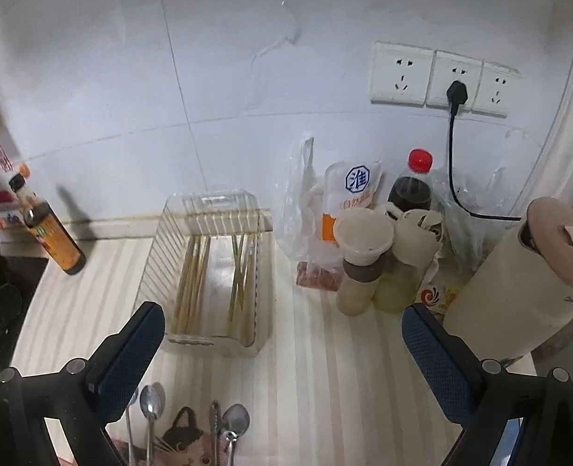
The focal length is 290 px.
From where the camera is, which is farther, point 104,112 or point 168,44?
point 104,112

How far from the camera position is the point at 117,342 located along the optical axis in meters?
0.077

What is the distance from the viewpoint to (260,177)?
46.9 cm

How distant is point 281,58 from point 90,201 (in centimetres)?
46.4

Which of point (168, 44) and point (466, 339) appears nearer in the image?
point (168, 44)

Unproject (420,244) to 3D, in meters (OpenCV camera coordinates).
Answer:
(0.158, 0.015, 0.313)

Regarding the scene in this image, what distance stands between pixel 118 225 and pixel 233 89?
381 millimetres

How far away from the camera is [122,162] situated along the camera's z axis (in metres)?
0.430

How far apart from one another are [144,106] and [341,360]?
1.539ft

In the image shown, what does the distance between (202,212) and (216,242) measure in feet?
0.204

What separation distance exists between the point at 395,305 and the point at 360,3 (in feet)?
1.413

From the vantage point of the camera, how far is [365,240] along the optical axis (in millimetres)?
323

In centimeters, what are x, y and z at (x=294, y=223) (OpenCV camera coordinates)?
(1.1, -1.3, 40.3)

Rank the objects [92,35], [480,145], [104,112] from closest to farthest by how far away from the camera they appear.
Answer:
[92,35], [104,112], [480,145]

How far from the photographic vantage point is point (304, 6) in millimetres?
265

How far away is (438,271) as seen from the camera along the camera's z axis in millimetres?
449

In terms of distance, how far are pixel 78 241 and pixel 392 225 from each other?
2.149 ft

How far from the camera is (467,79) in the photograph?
0.320 metres

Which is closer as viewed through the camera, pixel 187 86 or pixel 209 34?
pixel 209 34

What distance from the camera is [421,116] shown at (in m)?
0.380

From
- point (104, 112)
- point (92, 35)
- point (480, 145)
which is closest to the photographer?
point (92, 35)

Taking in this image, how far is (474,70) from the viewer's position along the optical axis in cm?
30.8

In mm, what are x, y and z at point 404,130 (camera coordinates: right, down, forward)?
(185, -157, 401)
